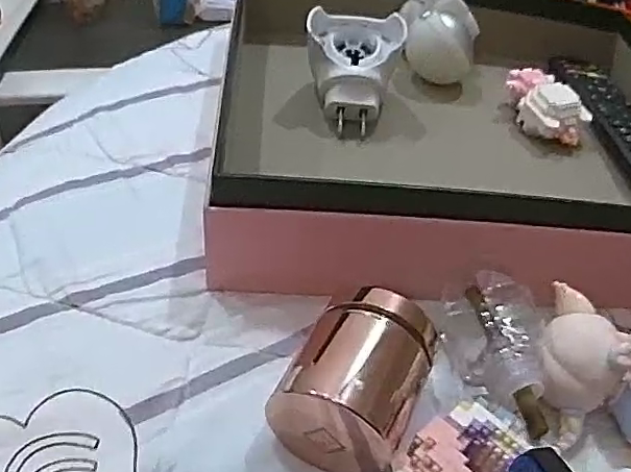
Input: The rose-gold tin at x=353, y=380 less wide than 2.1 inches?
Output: yes
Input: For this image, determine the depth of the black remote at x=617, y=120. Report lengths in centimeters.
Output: 34.6
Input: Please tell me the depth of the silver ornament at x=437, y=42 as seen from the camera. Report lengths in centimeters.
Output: 35.8
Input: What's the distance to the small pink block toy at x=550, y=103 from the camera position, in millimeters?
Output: 332
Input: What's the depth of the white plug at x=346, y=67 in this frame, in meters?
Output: 0.330
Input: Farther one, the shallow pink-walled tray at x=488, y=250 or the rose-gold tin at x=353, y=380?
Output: shallow pink-walled tray
